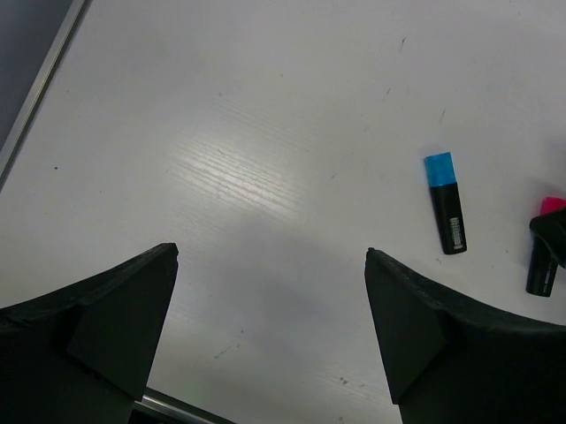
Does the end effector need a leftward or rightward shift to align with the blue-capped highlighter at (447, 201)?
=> right
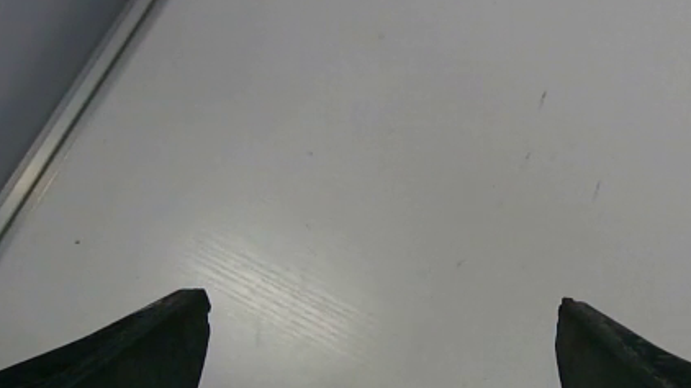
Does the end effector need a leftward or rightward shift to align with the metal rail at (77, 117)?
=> left
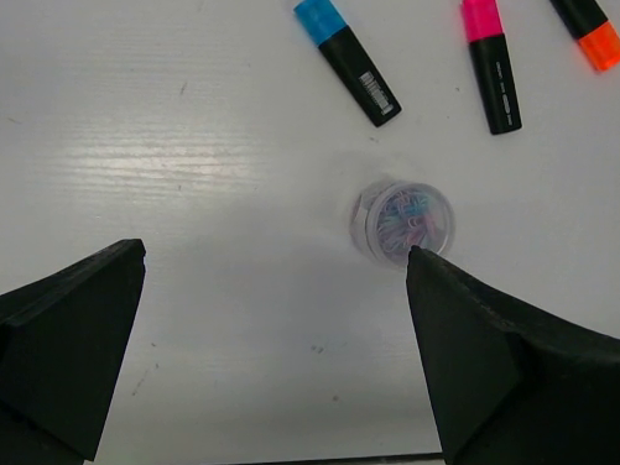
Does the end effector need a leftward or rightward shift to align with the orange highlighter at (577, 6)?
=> right
